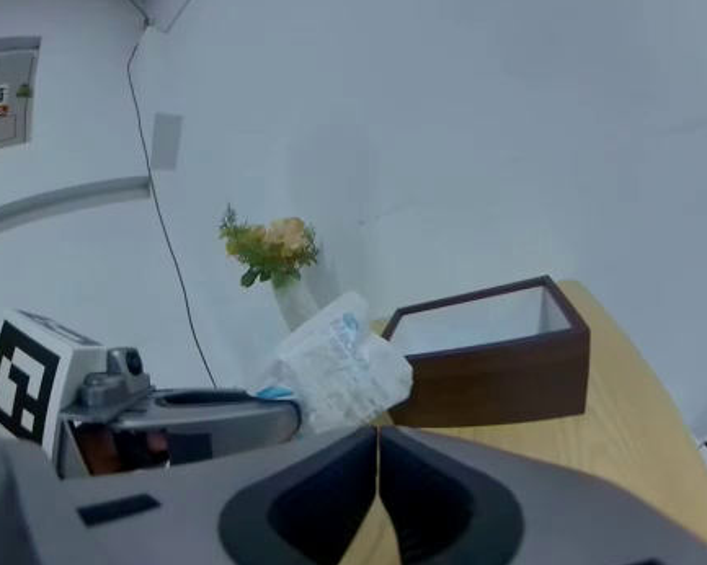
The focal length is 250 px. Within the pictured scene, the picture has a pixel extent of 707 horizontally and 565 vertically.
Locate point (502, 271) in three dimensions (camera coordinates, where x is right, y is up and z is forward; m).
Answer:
(0.277, 0.024, 0.415)

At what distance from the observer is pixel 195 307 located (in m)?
0.874

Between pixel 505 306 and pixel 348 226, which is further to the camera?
pixel 348 226

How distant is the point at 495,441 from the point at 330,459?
0.195 meters

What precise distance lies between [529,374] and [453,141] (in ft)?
1.328

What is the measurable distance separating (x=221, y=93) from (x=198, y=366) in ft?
2.908

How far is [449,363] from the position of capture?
0.189 meters

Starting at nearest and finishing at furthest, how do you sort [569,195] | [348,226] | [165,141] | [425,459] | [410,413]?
[425,459], [410,413], [569,195], [348,226], [165,141]

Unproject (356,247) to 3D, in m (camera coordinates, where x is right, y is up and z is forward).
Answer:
(0.007, 0.078, 0.543)

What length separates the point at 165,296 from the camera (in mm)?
767

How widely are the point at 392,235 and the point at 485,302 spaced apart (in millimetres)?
270

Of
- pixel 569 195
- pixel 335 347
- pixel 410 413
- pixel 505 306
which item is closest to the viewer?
pixel 335 347

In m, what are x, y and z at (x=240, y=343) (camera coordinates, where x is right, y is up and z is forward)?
(-0.410, -0.215, 0.838)

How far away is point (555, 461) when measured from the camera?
0.129 metres

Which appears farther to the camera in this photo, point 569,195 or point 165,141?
point 165,141

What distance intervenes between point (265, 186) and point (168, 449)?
0.638m

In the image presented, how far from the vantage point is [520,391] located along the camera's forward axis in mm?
169

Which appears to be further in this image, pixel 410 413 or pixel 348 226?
pixel 348 226

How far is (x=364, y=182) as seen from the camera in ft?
1.627

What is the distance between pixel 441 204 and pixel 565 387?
37.0cm

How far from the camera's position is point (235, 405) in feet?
0.410

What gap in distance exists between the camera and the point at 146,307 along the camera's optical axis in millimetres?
708

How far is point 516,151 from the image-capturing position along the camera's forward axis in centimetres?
34.6
